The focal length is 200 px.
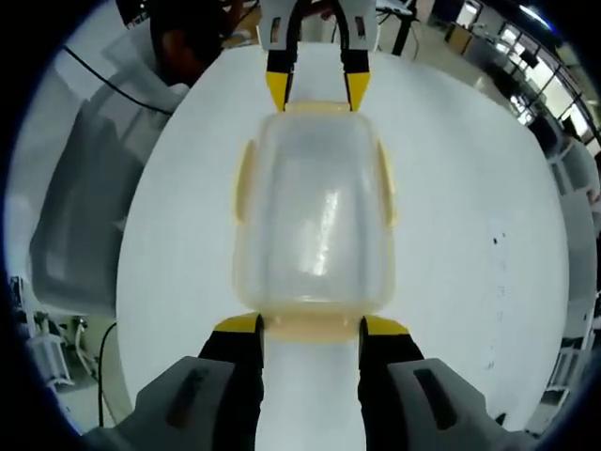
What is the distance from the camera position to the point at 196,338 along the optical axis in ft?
0.58

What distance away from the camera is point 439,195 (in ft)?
0.74

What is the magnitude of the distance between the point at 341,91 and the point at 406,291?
0.32 meters

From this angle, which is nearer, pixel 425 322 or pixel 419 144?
pixel 425 322

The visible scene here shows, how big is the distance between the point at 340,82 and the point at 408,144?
172 millimetres

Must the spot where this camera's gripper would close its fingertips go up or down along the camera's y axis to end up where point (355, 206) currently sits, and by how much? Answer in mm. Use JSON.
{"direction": "up", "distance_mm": 78}

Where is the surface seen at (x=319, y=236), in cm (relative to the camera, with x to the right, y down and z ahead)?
(1.0, 0.7, 18.6)

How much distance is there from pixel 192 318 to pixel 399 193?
29.1 cm

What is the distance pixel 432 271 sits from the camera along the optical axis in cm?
20.0

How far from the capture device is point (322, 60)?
12.34 inches

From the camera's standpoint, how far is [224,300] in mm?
192

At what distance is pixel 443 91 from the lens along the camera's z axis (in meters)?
0.31

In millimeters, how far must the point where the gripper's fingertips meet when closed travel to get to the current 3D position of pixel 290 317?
25

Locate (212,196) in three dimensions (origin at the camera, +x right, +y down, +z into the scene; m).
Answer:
(-0.119, -0.040, 0.223)

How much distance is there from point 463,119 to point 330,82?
0.962 ft

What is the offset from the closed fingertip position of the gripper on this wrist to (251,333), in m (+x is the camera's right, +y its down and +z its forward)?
(-0.039, -0.006, -0.045)

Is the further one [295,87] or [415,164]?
[295,87]

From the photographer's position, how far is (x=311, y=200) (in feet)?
0.65

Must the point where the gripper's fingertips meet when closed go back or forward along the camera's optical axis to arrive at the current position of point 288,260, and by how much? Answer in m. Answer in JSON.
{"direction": "forward", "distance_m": 0.051}

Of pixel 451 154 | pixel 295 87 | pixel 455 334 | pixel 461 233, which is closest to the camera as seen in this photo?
pixel 455 334

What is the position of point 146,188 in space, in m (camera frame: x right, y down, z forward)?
(-0.254, -0.063, 0.229)

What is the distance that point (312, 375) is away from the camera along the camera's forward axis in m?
0.17

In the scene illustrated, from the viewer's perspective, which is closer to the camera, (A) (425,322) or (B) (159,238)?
(A) (425,322)

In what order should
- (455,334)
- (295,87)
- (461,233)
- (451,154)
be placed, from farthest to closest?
(295,87) → (451,154) → (461,233) → (455,334)

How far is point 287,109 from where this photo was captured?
0.559 feet

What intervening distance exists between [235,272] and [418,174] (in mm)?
260

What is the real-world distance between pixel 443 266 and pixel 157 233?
371 mm
